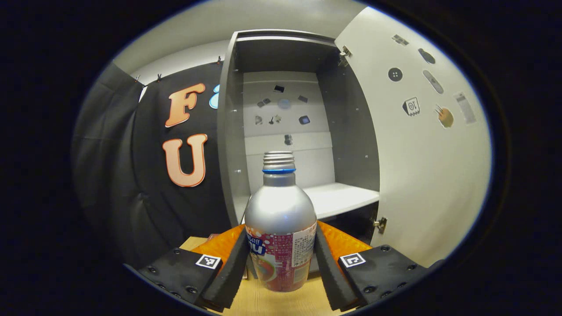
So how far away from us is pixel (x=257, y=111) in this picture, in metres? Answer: 0.548
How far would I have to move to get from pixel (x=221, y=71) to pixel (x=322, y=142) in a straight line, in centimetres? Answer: 86.2
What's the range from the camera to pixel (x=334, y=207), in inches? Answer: 11.1
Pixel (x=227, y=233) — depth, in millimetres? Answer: 108
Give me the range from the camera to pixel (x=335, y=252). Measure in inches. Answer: 3.0
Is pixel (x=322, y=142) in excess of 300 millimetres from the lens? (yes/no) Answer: yes
